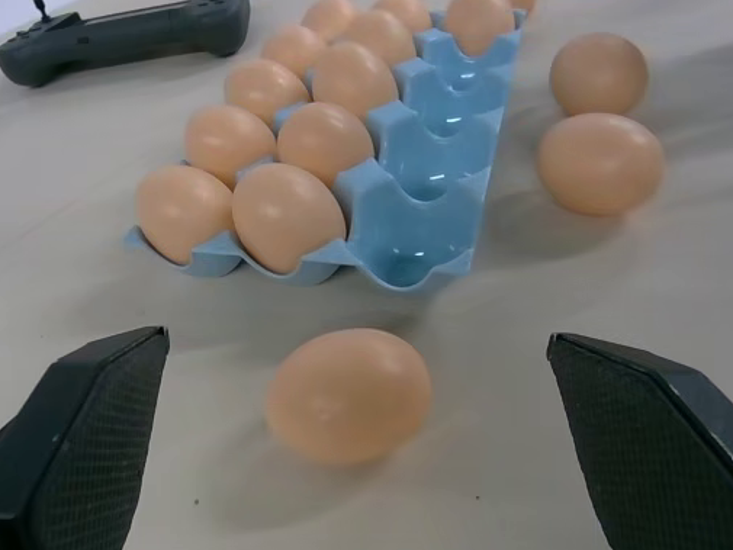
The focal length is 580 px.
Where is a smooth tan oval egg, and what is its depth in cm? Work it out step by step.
Location: (350, 396)
Edge pixels: (267, 397), (430, 397)
Apparent size = 430 − 267 = 163 px
Real size ≈ 4.5 cm
Distance = focal length × real size ÷ apparent size = 580 × 4.5 ÷ 163 = 16.0 cm
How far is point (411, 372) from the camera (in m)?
0.157
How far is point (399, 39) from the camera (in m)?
0.288
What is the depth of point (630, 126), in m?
0.214
